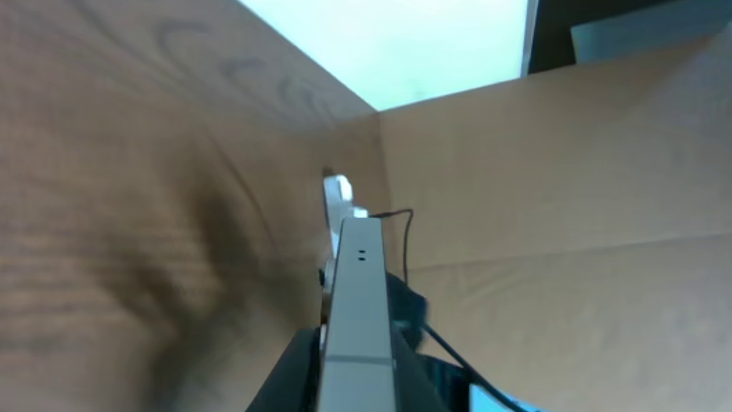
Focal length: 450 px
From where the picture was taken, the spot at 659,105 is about 0.938 m away.
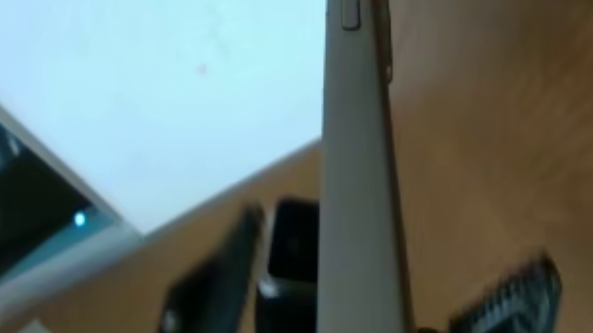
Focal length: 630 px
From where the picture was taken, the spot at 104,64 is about 0.625 m away.
